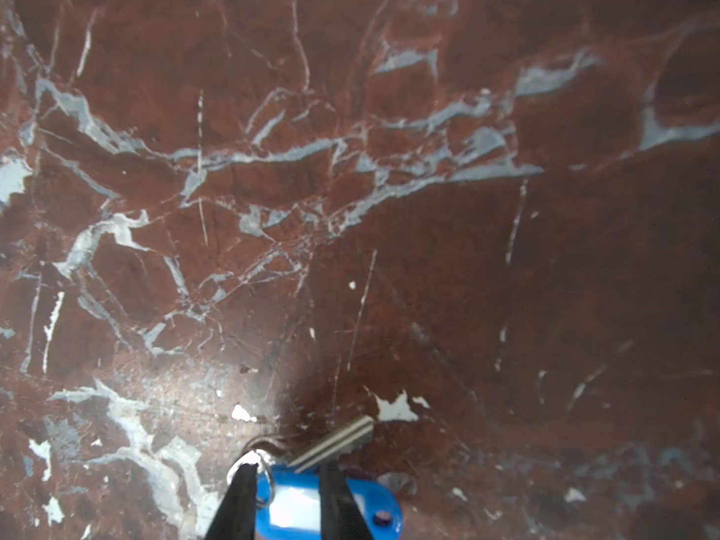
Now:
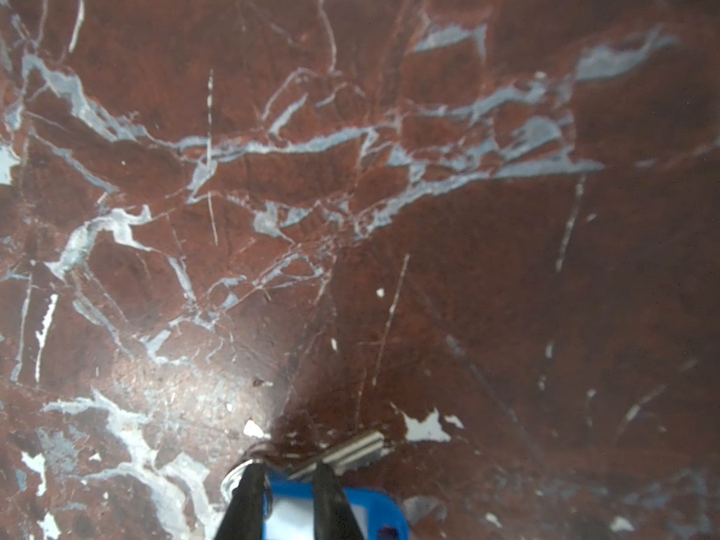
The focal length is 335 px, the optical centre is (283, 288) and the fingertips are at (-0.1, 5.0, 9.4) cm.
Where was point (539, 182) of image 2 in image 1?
[488, 184]
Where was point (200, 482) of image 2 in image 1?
[192, 464]
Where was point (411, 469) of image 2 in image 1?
[384, 447]
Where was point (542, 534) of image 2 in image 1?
[503, 506]
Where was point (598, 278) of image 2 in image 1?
[542, 269]
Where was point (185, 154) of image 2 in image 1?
[178, 163]
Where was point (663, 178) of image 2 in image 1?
[595, 180]
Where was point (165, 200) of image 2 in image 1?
[161, 205]
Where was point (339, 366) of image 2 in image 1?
[317, 353]
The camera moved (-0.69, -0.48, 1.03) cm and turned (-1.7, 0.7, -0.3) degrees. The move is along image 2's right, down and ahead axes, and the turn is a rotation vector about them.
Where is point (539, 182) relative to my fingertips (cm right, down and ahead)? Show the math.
Same point in image 1: (488, 184)
Lens distortion: small
With the camera's turn undone = (488, 184) rotated by (1.7, -0.7, 0.3) degrees = (485, 175)
Shift in x = 485 - 539 = -54 px
Pixels from centre = 485 - 283 = 202 px
Depth = (focal length * move right - pixels from centre * move ahead) / shift = (335 * (-0.69) - 202 * 1.03) / (-54) = (-231.15 - 208.06) / (-54) = -439.21 / (-54) = 8.1 cm
Right of the camera ~ 6.2 cm
Down from the camera ~ -2.4 cm
From the fingertips = (right, down, depth) - fingertips = (6.2, -2.4, 8.1) - (-0.1, 5.0, 9.4) = (6.3, -7.4, -1.3) cm
Would closing now pinch that exact spot? no
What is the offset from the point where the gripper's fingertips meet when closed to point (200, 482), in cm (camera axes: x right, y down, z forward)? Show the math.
Same point in image 1: (192, 464)
Lens distortion: small
With the camera's turn undone = (192, 464) rotated by (1.7, -0.7, 0.3) degrees = (188, 452)
Shift in y = 452 - 482 = -30 px
Pixels from centre = 452 - 288 = 164 px
Depth = (focal length * move down - pixels from centre * move ahead) / shift = (335 * (-0.48) - 164 * 1.03) / (-30) = (-160.8 - 168.92) / (-30) = -329.72 / (-30) = 11.0 cm
Right of the camera ~ -2.7 cm
Down from the camera ~ 6.0 cm
From the fingertips = (right, down, depth) - fingertips = (-2.7, 6.0, 11.0) - (-0.1, 5.0, 9.4) = (-2.6, 1.0, 1.6) cm
Would closing now pinch that exact spot? maybe
